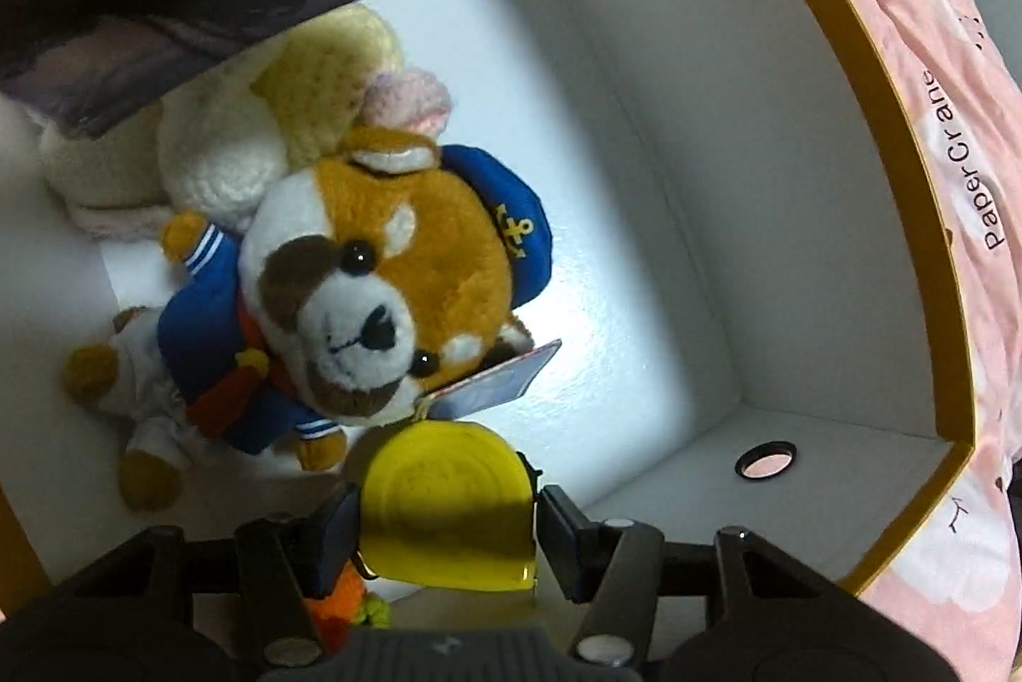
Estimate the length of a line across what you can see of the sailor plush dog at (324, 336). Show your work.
Physical span ≈ 5.6 cm
Endpoints: (258, 209), (371, 425)
Apparent span = √((371 − 258)² + (425 − 209)²) = 244 px
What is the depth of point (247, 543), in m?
0.090
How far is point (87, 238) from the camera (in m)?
0.145
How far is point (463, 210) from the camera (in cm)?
11.3
